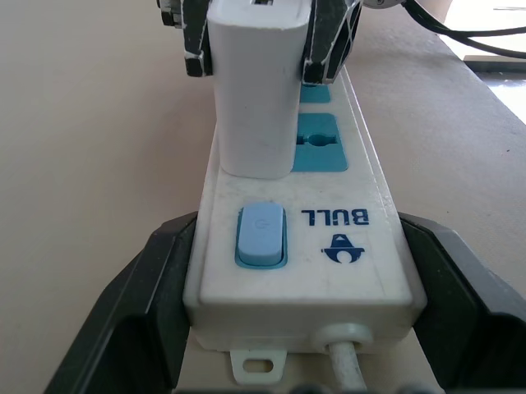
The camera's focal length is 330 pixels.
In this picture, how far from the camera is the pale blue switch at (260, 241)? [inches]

3in.

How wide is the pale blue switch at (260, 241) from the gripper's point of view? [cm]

1cm.

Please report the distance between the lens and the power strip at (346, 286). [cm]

8cm.

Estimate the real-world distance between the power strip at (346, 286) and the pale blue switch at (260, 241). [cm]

2cm.

